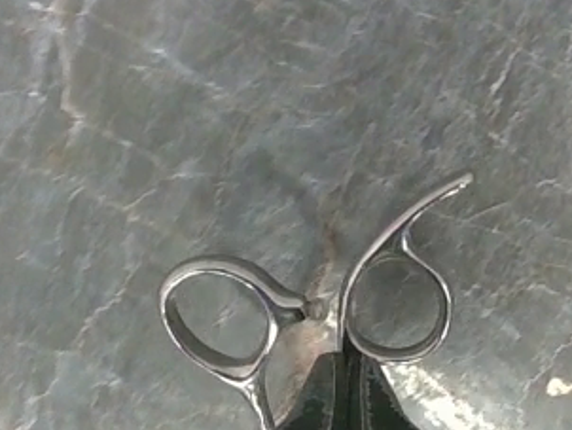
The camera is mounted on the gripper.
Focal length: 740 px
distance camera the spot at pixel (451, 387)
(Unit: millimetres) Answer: about 161 mm
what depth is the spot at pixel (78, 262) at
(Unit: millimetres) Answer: about 180 mm
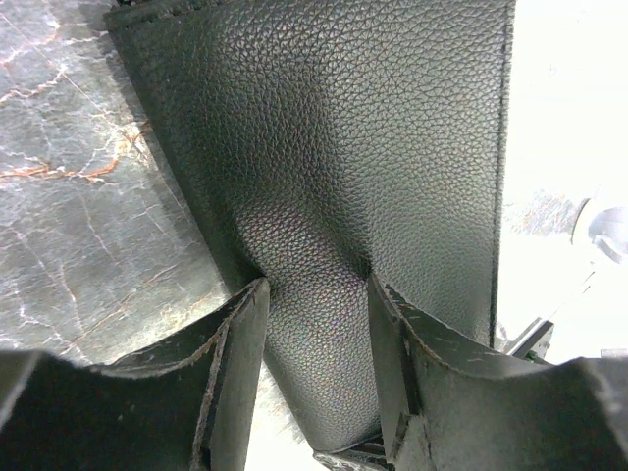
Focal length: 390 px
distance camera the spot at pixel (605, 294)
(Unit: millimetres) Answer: about 675 mm
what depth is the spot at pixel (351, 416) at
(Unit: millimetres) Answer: about 201 mm
